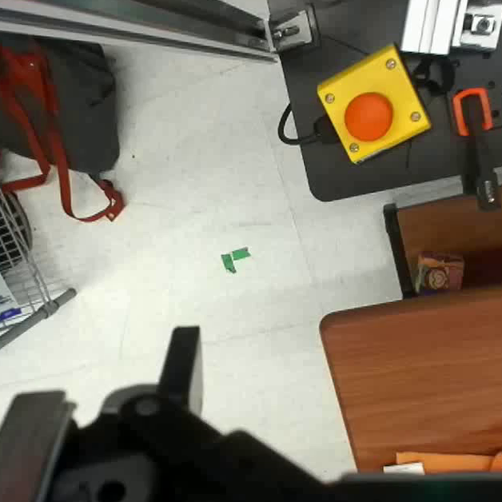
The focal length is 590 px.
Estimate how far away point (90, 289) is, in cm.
157.8
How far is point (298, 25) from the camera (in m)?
0.547
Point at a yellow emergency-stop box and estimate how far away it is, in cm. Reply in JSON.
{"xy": [370, 100], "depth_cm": 47.9}
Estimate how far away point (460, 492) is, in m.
0.094
